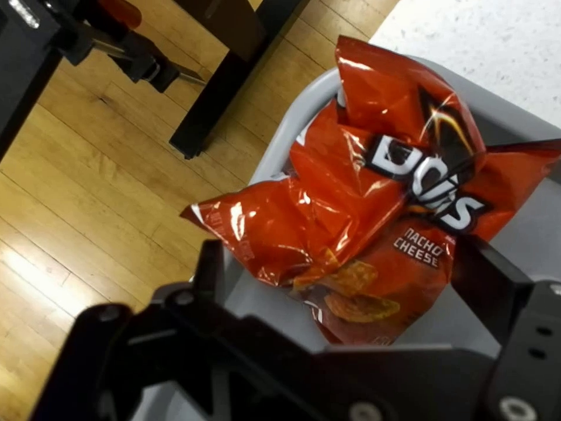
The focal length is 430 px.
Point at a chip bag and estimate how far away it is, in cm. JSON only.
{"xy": [341, 231], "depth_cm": 17.7}
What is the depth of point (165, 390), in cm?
26.6
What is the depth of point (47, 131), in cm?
118.5
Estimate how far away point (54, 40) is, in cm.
21.1
